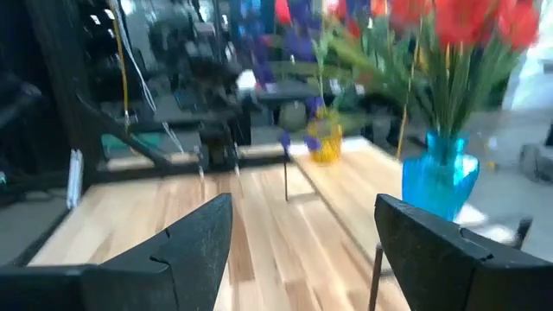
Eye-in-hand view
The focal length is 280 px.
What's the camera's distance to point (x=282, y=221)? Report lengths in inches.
25
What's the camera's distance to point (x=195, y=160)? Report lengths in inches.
36
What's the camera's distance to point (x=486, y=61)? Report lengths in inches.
10
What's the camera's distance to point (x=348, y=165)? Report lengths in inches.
22
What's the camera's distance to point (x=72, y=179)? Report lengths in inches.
28
